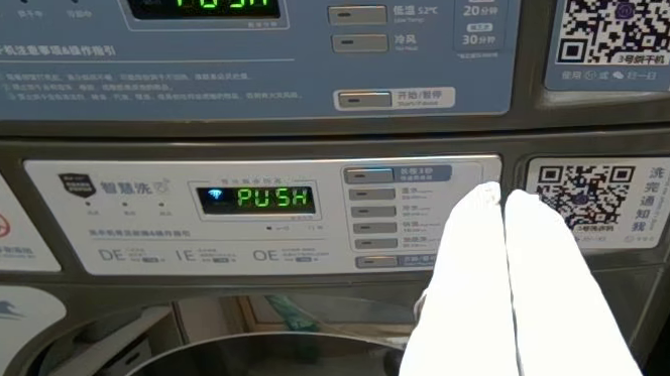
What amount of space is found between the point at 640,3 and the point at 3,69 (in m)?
0.32

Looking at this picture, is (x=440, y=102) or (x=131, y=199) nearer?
(x=440, y=102)

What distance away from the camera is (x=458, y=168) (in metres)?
0.40

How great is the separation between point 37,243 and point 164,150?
14.0 cm

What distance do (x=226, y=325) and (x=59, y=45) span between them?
26.7cm

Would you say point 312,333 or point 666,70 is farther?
point 312,333

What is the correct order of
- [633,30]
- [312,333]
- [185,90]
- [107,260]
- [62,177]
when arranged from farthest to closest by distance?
[312,333], [107,260], [62,177], [185,90], [633,30]

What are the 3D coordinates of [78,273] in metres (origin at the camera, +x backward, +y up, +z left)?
(-0.497, -0.061, 0.176)

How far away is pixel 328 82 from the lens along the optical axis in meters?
0.36

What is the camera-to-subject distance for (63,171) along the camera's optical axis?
0.42 metres

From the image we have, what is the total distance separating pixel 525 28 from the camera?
33.0 centimetres

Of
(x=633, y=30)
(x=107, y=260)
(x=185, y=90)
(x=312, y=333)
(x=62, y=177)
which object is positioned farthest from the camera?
(x=312, y=333)

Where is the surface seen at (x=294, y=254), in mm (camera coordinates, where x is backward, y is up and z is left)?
(-458, -45, 26)

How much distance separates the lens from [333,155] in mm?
396

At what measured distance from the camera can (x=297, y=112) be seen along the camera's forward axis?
0.37 m

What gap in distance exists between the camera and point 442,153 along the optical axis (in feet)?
1.28

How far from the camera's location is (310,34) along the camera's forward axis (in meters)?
0.34

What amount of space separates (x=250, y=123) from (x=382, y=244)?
0.12 metres

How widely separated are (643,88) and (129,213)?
0.32 meters

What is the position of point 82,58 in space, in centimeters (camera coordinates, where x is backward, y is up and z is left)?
(-36.2, 6.2, 12.2)

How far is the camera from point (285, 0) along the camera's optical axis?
12.88 inches

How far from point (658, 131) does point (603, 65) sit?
64 mm
